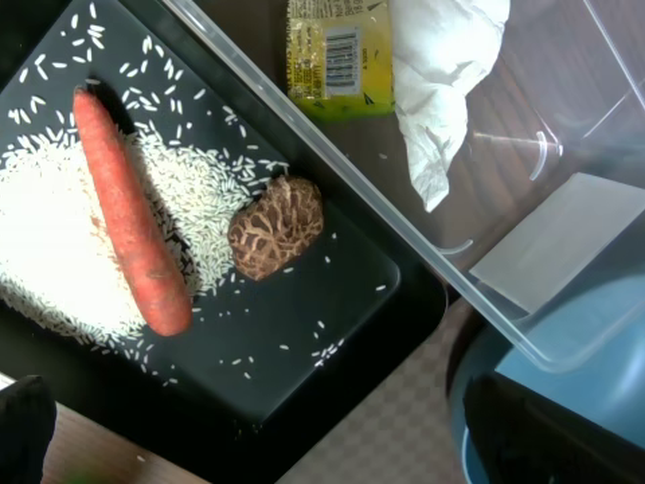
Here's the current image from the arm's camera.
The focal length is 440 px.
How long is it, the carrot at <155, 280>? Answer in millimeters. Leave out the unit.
132
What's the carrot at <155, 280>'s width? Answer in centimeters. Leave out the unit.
2.2
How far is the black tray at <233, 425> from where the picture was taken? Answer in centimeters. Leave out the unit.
30.9
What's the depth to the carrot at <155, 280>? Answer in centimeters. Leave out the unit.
23.0
